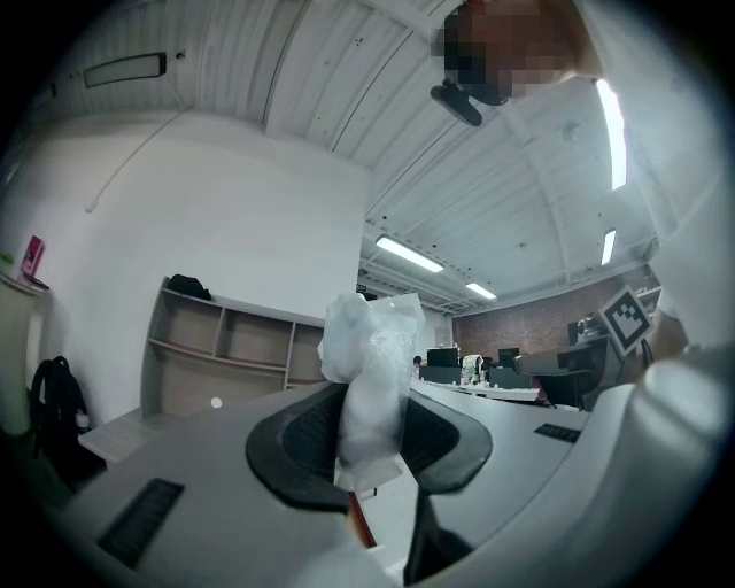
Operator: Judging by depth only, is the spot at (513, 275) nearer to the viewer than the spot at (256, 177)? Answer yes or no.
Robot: no
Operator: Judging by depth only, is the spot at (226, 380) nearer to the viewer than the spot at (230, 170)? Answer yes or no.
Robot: yes
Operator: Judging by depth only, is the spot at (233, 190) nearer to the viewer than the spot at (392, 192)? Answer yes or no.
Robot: yes
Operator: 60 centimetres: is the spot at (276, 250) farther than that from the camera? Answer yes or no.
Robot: yes
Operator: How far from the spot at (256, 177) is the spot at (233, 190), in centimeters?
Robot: 18.9
